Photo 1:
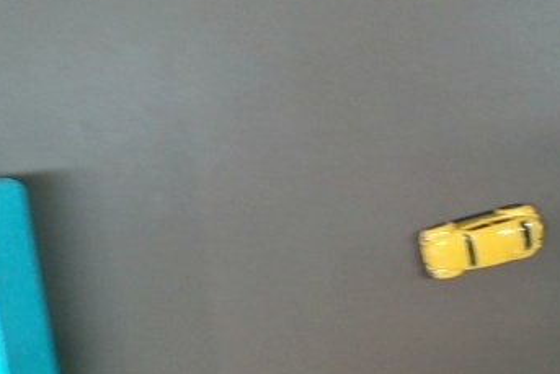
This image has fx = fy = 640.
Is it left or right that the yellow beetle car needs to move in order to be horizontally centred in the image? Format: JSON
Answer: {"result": "left"}
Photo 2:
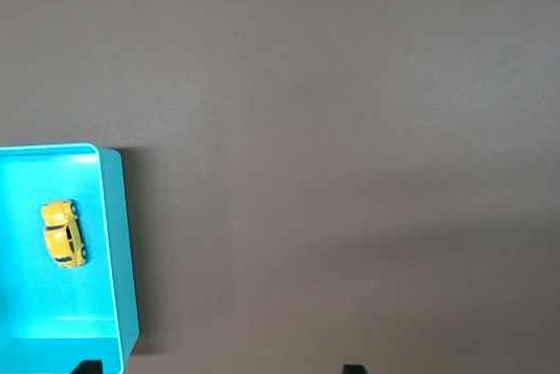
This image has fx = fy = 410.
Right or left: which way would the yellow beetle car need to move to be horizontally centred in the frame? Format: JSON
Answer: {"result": "right"}
